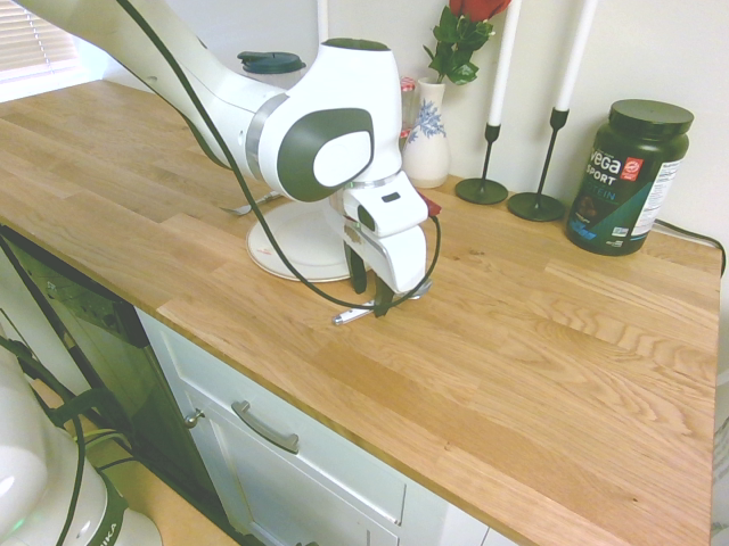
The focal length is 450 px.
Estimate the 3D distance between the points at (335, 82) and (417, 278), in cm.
22.8
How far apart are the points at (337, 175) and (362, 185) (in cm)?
7.9
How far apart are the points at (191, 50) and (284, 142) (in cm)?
11.5
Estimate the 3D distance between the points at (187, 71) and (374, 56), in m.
0.166
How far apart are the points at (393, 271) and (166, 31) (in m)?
0.304
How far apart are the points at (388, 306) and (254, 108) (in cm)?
31.1
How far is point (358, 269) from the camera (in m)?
0.651
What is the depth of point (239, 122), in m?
0.416
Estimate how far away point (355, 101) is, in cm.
41.4
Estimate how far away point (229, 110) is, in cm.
42.6
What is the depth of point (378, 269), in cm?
54.5
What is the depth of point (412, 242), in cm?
49.2
